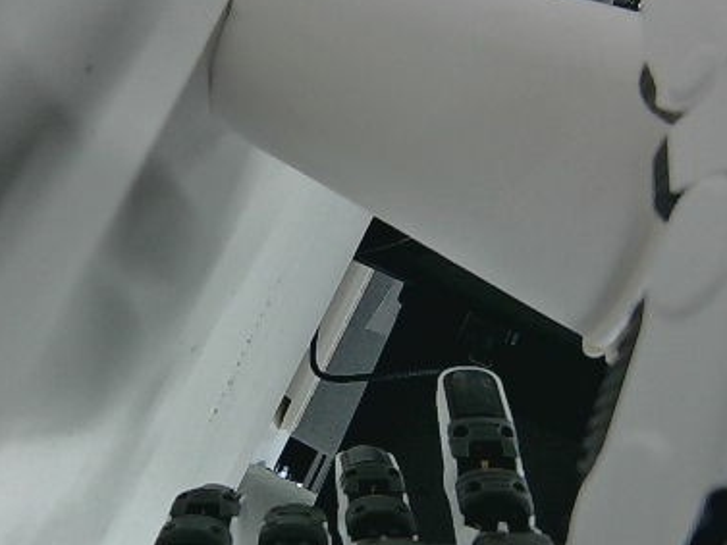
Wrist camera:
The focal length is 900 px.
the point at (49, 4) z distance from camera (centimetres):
14.0
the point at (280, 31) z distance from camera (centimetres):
19.6
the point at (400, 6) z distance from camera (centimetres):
18.8
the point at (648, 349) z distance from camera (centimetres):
8.9
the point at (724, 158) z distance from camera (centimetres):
9.2
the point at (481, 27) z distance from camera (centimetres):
18.3
